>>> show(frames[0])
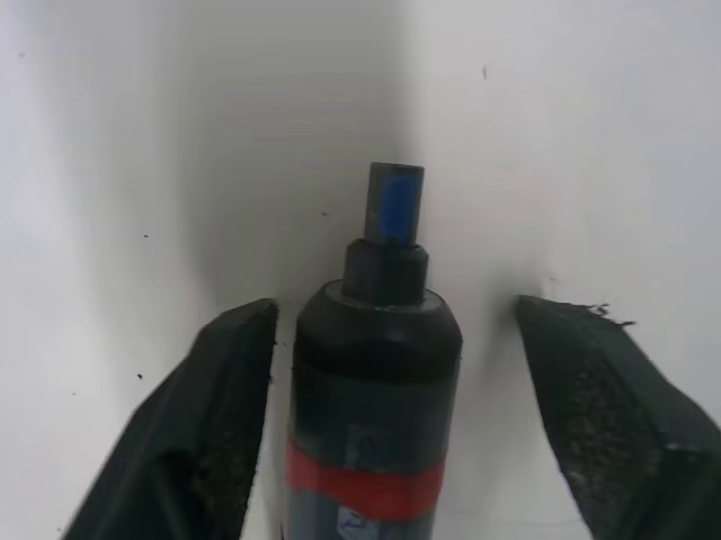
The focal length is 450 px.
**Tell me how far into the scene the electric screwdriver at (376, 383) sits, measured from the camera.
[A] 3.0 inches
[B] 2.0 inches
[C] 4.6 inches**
A

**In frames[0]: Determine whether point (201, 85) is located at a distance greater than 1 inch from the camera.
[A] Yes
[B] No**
A

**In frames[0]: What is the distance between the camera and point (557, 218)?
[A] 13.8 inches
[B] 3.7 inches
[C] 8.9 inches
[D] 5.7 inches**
B

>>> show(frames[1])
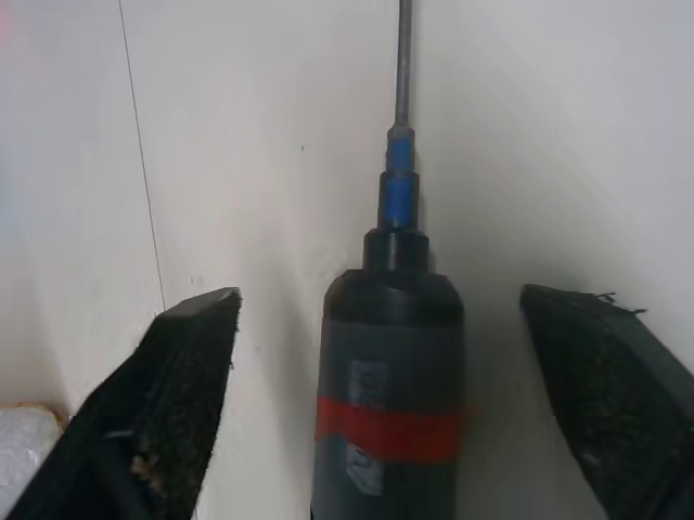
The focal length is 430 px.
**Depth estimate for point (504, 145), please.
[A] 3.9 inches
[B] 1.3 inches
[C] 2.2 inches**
A

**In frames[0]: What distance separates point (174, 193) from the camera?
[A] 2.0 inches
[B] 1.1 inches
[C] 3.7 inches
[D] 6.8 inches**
C

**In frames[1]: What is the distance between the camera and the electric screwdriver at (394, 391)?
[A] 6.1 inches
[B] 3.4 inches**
B

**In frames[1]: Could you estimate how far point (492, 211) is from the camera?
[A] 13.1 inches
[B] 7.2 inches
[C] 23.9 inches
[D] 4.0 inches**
D

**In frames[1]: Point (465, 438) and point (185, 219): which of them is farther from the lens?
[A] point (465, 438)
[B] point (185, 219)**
B

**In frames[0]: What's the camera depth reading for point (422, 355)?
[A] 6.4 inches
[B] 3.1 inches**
B

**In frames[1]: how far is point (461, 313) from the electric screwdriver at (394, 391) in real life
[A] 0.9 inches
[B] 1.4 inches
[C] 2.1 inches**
A

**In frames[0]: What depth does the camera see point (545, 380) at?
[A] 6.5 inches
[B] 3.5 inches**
B

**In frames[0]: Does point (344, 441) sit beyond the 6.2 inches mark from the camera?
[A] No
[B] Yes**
A

